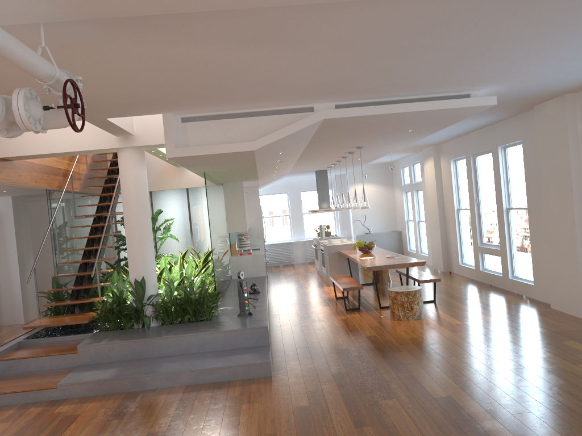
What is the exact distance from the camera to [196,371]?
16.3 feet

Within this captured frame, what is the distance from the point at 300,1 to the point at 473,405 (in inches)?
126

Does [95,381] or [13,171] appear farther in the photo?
[13,171]

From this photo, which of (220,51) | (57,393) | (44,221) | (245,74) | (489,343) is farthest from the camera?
(44,221)

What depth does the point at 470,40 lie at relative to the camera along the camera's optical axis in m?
3.52

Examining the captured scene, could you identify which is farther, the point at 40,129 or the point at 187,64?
the point at 187,64

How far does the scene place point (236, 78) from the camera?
3.95 m

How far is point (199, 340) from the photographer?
5570mm

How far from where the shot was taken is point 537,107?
6.63 metres

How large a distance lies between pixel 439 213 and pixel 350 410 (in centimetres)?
744

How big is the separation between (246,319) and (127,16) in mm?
4126

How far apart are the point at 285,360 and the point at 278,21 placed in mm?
3767

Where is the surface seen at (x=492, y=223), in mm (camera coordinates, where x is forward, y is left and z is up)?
(8705, -3480, -103)

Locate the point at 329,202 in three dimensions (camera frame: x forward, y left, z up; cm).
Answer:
(1244, -95, 39)

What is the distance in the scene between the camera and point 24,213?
379 inches

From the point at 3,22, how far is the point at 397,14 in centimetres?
204

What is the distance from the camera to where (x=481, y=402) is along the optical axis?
393 cm

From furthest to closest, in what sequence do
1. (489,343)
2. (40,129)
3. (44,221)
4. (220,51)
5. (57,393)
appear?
(44,221), (489,343), (57,393), (220,51), (40,129)

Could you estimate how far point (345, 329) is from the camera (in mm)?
6618

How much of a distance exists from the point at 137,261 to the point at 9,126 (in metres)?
3.72

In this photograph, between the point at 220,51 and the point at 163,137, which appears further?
the point at 163,137

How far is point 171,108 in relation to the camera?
480cm

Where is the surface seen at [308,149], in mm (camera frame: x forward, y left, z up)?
(7631, -262, 1046)
